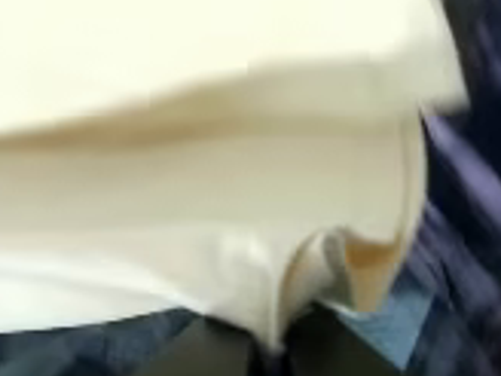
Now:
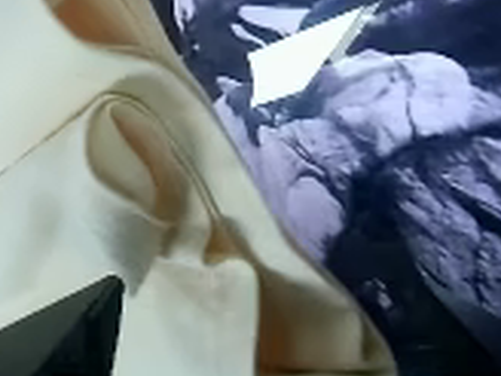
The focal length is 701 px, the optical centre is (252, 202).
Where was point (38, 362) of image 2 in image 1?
on the gripper
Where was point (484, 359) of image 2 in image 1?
on the gripper
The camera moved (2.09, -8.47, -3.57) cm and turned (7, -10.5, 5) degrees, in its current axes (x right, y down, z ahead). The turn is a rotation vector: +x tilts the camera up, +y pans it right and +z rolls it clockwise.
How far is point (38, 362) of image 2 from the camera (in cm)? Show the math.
In image 1: it moves with the camera, so can't triangulate
Estimated depth ≈ 11.9 cm
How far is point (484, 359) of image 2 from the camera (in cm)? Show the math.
In image 1: it moves with the camera, so can't triangulate
Estimated depth ≈ 12.9 cm
